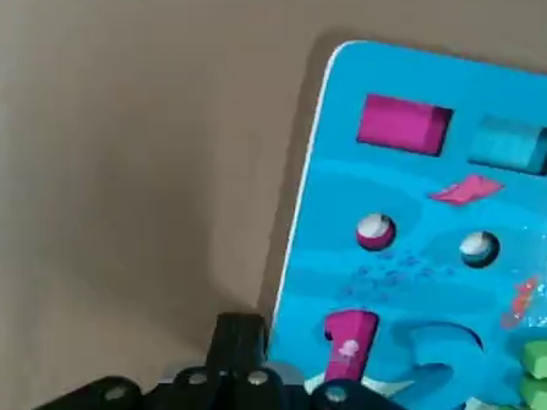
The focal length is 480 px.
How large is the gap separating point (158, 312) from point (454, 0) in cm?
13.5

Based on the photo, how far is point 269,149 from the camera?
14.5cm

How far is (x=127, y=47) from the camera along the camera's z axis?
0.444 feet

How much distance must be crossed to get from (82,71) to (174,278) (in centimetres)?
7.1

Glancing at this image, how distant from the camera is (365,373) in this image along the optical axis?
0.159 metres

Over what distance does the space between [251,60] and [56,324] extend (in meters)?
0.112

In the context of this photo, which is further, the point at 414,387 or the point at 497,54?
the point at 414,387

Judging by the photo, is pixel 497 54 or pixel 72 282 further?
pixel 72 282

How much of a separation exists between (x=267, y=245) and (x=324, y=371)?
46mm

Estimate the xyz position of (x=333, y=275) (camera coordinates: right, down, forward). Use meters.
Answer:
(0.018, 0.022, 0.148)

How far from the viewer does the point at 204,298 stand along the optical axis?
16.2 cm

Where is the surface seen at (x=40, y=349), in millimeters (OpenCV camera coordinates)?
(-82, 51, 167)

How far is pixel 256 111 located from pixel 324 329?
73mm

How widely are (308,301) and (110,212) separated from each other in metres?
0.069

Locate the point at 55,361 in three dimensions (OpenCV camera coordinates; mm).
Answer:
(-78, 56, 169)

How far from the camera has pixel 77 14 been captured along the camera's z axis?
0.432ft

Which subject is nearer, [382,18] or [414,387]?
[382,18]

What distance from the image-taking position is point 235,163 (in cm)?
14.8

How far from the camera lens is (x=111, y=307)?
163 mm

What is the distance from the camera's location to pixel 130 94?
14.0cm

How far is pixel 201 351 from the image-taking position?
16.8 centimetres
